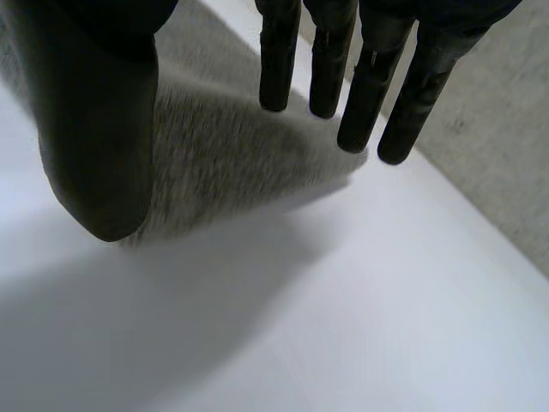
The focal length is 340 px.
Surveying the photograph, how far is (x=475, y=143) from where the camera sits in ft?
1.805

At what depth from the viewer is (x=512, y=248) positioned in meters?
0.532

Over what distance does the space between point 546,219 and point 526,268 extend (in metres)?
0.083

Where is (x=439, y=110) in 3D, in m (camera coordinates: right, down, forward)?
(0.285, -0.157, 0.570)

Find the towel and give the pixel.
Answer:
[223,146]

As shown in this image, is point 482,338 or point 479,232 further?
point 479,232

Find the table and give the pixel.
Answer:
[343,326]

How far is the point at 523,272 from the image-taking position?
48.9 cm

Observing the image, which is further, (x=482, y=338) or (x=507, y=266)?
(x=507, y=266)

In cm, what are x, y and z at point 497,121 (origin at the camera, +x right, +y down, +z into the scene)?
(35.6, -12.9, 52.8)

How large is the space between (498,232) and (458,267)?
0.694 feet

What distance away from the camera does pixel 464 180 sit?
0.569 meters

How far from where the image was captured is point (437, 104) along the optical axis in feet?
1.873

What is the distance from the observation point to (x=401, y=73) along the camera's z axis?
0.589 m

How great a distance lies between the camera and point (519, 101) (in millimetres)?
507

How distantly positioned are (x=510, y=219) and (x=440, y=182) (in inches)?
5.13

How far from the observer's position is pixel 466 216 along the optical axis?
50.9 centimetres

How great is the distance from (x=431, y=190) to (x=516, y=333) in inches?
8.23
